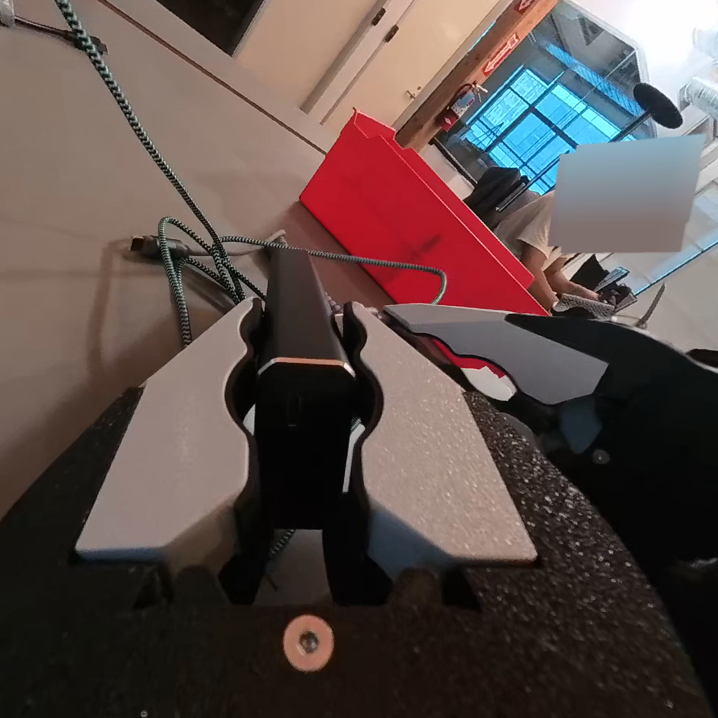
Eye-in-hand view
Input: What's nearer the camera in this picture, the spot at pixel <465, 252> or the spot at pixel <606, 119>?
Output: spot at pixel <465, 252>
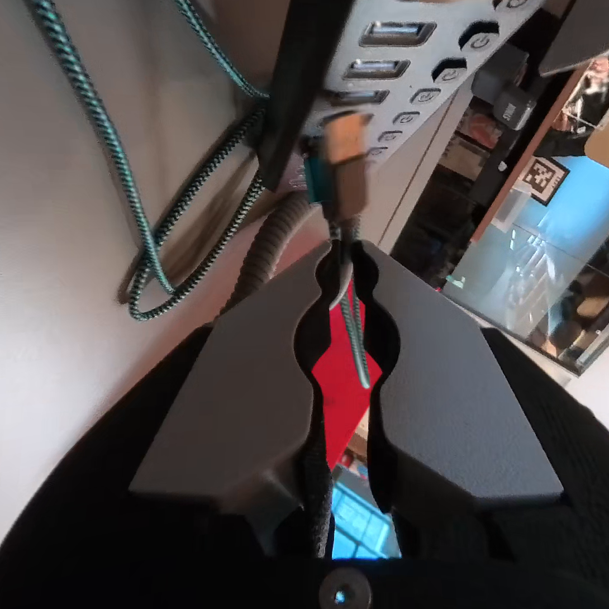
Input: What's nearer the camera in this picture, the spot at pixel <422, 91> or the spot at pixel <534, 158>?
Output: spot at pixel <422, 91>
